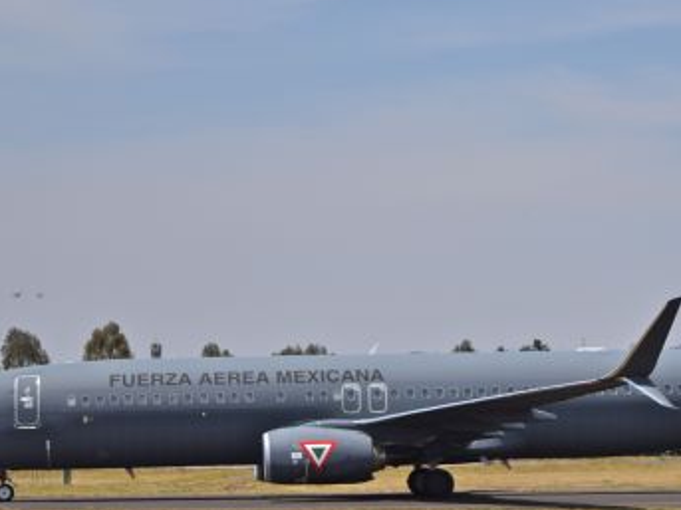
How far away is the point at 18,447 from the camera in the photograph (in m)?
43.5

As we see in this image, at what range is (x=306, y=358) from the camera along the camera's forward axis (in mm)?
44400

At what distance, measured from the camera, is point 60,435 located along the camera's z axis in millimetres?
43350

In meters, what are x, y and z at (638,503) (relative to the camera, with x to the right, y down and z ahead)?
(6.92, 5.78, 39.31)

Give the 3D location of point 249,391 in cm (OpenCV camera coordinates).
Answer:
(-230, 346, 4320)

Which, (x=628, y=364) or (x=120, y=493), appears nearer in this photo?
(x=628, y=364)

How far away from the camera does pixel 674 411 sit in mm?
43574

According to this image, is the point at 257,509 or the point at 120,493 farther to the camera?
the point at 120,493

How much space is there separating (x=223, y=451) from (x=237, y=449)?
356mm

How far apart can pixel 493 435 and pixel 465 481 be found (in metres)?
9.90

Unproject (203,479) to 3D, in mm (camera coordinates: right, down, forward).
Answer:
(-4674, 7675, 58658)

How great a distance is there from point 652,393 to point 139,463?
13.5 meters

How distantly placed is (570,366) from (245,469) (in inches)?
926

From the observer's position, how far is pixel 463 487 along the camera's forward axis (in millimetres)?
48810

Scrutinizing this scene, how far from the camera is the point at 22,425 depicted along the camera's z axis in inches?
1707

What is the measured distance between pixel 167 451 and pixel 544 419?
377 inches

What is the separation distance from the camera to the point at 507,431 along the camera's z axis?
42802 mm

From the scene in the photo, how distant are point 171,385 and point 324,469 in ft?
16.3

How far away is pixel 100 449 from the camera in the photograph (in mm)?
43446

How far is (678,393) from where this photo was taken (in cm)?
4338
